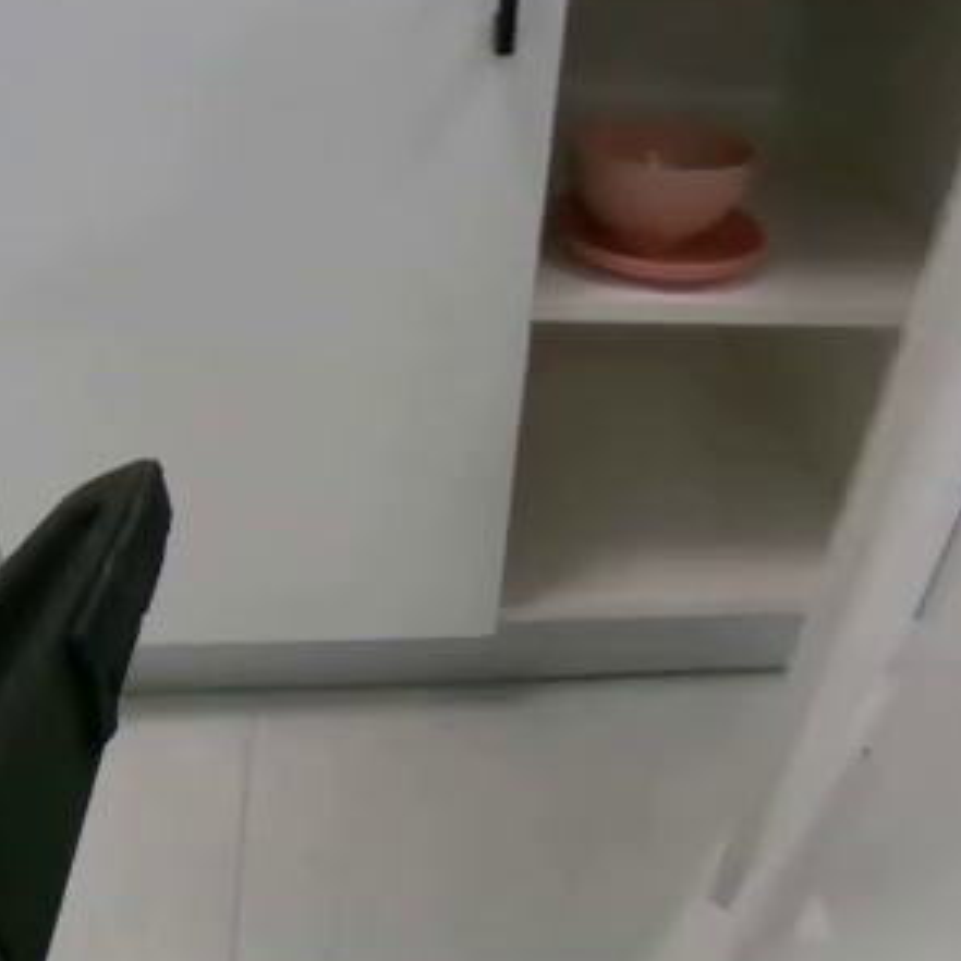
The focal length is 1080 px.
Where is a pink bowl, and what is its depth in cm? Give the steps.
Position in the image: (648, 178)
Endpoints: (580, 186), (746, 186)
Apparent size = 746 - 580 = 166 px
Actual size ≈ 12.7 cm
Depth = focal length × actual size / apparent size = 1080 × 12.7 / 166 = 82.6 cm
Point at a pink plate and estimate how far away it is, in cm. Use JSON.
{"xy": [727, 246], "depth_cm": 83.6}
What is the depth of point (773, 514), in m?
1.063
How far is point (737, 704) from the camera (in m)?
1.029
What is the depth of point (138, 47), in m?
0.622
